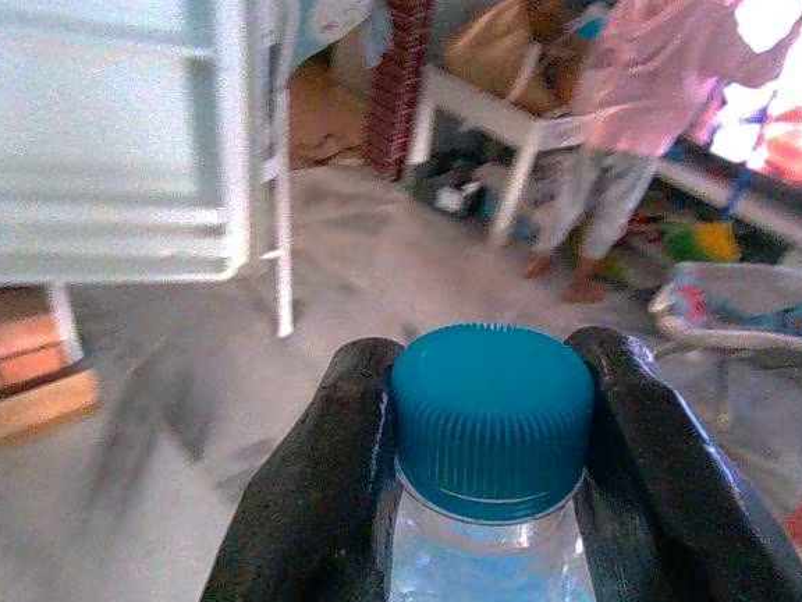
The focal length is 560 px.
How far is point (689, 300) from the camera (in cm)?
131.3
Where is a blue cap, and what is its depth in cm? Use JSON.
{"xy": [492, 397], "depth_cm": 7.5}
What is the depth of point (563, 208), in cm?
146.4
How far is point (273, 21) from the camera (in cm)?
82.1
